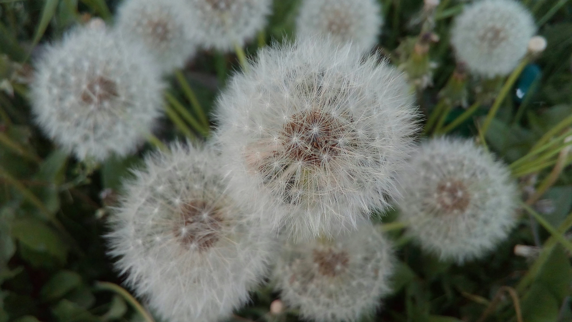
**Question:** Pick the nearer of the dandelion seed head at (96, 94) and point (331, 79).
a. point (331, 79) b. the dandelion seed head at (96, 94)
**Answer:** a

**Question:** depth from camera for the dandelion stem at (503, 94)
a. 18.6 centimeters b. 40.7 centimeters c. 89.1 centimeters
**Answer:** a

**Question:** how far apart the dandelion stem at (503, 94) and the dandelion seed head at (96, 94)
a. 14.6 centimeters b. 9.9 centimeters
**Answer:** a

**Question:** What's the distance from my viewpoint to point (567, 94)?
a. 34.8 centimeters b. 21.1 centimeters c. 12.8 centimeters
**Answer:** b

